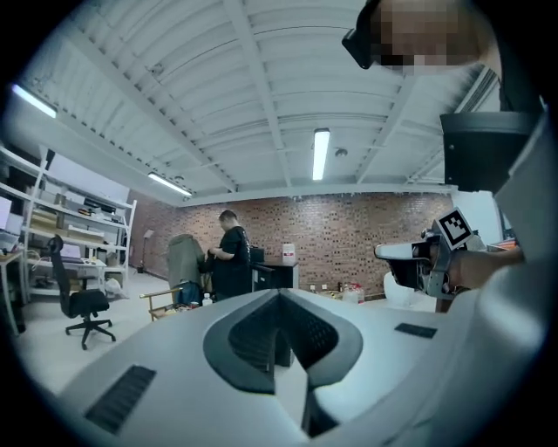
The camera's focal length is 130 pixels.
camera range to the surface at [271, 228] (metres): 3.8
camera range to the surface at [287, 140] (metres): 2.3
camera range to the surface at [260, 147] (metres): 2.7
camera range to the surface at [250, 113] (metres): 1.9
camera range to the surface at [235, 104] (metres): 1.6
